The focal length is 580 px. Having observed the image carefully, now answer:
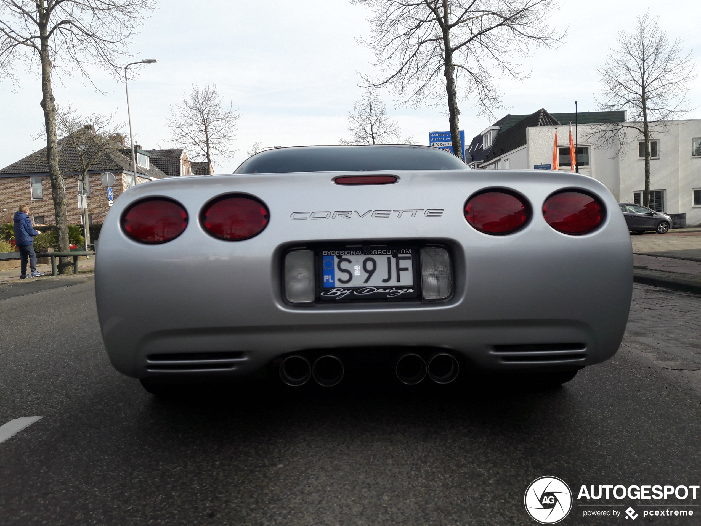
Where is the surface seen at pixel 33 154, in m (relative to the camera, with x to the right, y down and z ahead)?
(-26.90, -9.17, 49.12)

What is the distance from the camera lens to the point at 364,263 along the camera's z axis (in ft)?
7.22

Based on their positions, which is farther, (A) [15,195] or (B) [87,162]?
(A) [15,195]

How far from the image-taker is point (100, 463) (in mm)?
2178

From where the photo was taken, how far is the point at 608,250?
2.18 metres

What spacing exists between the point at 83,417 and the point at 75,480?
0.77m

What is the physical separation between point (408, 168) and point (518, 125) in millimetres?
44438

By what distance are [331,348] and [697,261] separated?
10.3m

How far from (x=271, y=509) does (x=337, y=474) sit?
12.1 inches

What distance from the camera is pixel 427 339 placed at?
2.13 m

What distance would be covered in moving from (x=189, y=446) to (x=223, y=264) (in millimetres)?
783

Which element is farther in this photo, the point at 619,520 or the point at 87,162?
the point at 87,162

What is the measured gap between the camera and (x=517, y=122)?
5003 centimetres

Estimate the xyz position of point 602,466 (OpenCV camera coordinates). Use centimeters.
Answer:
(91, 73, 208)

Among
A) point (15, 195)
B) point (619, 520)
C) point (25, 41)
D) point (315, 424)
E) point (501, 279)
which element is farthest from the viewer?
point (15, 195)

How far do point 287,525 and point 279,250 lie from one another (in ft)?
3.02

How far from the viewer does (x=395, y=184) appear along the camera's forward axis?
2191 millimetres

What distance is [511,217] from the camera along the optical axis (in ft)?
7.20

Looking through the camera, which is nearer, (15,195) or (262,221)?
(262,221)

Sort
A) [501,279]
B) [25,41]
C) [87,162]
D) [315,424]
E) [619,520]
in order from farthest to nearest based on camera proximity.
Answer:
1. [87,162]
2. [25,41]
3. [315,424]
4. [501,279]
5. [619,520]

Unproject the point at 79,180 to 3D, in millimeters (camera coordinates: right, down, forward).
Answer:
(-15646, -4750, 33469)

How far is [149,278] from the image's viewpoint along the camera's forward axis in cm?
211

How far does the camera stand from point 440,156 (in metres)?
3.35
